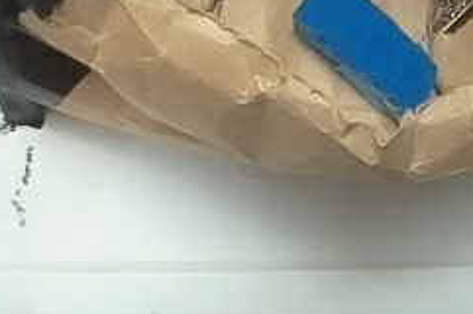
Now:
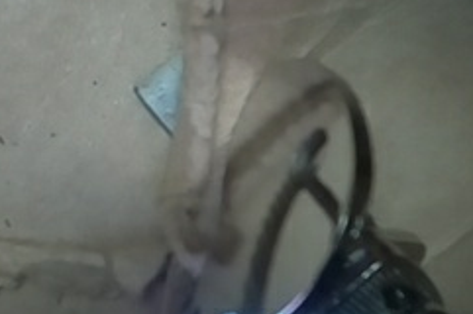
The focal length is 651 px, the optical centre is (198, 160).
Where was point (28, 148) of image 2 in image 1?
out of view
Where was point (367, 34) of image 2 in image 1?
out of view
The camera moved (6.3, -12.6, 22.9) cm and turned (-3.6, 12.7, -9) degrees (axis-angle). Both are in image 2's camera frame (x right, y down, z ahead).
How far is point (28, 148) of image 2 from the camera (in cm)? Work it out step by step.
In image 1: out of view, so can't triangulate
Estimated depth ≈ 7.0 cm
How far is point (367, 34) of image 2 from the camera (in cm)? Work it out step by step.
In image 1: out of view, so can't triangulate
Estimated depth ≈ 7.3 cm
